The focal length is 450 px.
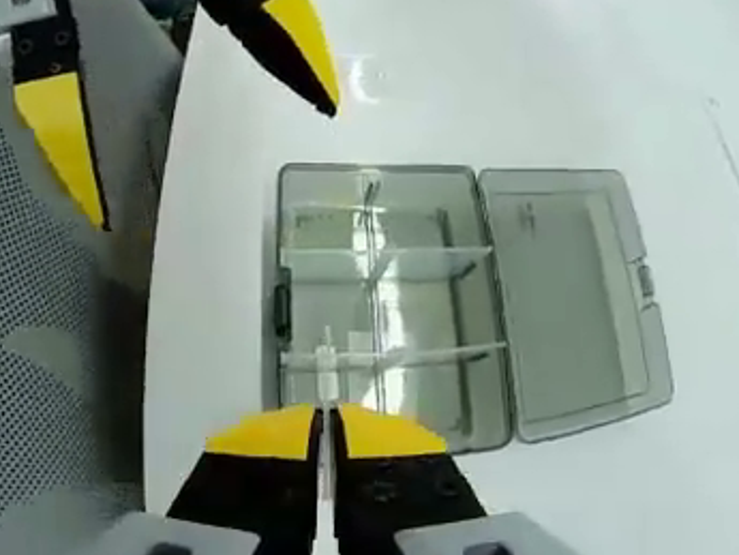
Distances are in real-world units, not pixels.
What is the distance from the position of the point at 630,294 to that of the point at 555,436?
11.1cm

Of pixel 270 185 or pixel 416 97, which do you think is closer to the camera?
pixel 270 185

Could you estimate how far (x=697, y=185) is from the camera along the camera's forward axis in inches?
14.43

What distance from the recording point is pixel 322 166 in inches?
9.88

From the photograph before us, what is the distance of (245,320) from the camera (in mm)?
260

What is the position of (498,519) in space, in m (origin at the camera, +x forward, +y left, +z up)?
(0.065, -0.022, -0.040)

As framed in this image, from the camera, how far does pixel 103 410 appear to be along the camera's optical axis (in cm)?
24.5

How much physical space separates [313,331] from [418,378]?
2.70 inches

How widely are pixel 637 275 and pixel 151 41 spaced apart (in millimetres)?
392

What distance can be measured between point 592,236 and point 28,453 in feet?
1.213

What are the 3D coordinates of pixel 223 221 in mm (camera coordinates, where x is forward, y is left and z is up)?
(278, 93, 35)

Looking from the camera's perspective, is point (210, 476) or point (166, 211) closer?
point (210, 476)

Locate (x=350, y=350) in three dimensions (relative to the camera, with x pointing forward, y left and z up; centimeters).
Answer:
(26.5, 1.1, -4.3)

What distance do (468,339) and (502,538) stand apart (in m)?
0.216

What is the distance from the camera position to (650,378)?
0.248 m

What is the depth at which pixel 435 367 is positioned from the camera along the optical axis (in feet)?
0.885

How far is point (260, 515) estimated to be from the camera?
66mm

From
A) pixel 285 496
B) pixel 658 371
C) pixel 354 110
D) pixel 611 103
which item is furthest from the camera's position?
pixel 611 103

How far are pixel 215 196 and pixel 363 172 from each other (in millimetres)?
102

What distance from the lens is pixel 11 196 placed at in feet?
0.627

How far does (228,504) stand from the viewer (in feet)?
0.222

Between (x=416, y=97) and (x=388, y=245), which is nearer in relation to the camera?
(x=388, y=245)

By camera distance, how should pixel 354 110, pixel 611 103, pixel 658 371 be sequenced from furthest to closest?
pixel 611 103 → pixel 354 110 → pixel 658 371
